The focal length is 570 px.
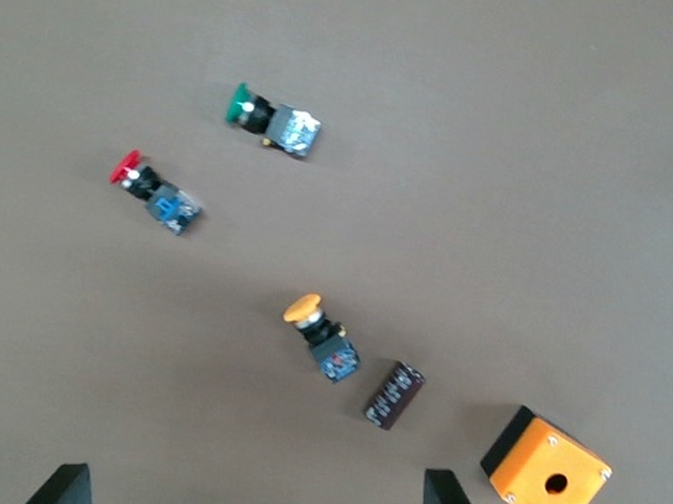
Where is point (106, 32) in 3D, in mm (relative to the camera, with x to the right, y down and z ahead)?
(-206, -196, 500)

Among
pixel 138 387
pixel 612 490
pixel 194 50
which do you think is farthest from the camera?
pixel 612 490

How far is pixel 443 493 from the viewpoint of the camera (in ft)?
0.436

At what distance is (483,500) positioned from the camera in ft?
1.903

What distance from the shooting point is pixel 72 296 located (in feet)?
1.723

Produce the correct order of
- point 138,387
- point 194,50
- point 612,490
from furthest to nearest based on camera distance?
point 612,490 > point 138,387 > point 194,50

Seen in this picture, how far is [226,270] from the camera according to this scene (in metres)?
0.533

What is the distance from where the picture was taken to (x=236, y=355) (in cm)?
54.3

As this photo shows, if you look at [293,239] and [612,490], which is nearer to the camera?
[293,239]

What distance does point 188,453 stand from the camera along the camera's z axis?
0.552 meters

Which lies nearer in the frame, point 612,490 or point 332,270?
point 332,270

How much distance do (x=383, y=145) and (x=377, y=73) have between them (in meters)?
0.064

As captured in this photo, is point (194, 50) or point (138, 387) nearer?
point (194, 50)

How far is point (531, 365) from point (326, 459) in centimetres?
22.4

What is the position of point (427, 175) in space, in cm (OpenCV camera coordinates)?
(8.3, -7.1, 53.6)

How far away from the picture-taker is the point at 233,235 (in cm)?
53.0

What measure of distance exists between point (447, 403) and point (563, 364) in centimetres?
12.0

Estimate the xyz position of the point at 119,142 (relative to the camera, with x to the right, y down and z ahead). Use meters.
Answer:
(-0.199, -0.100, 0.512)

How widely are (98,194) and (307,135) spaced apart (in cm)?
20.1

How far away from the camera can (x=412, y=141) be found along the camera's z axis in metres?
0.531

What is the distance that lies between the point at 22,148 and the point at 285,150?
243mm

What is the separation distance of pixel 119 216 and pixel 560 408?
0.470 metres

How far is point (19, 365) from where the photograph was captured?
1.735 feet
